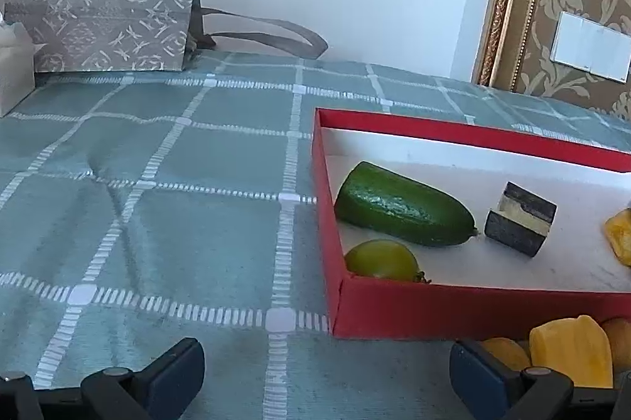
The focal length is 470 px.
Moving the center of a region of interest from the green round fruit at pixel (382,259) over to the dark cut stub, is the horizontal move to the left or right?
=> Right
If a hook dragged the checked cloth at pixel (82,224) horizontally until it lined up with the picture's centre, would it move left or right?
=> Right
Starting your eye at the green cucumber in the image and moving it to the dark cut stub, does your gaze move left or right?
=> Right
